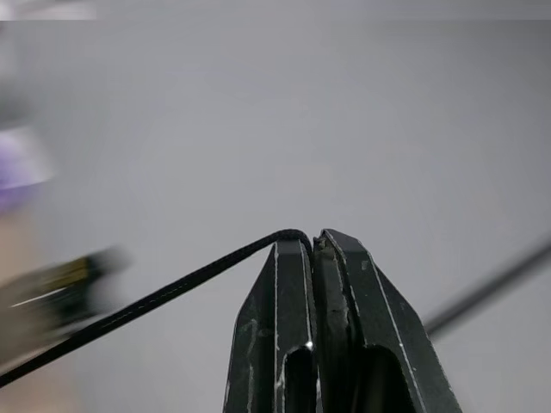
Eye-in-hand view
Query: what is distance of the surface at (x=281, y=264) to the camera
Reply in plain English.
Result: Close to 8 cm.
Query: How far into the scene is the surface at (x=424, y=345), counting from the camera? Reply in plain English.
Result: Estimated at 6 cm.
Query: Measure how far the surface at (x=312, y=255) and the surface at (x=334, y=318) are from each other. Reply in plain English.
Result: It's about 2 cm.
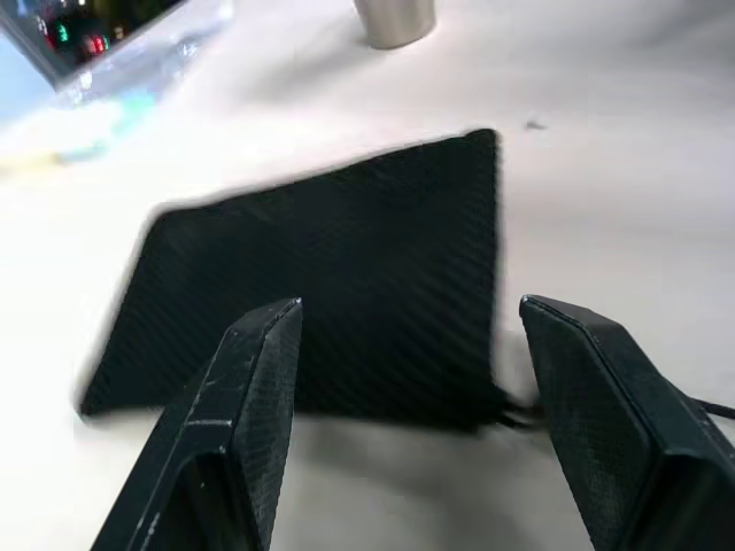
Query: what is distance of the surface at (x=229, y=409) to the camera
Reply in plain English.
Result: Close to 6 cm.
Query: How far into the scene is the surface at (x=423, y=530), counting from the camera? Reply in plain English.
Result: Estimated at 10 cm.
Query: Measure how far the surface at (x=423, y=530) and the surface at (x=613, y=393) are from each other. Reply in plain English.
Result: It's about 5 cm.
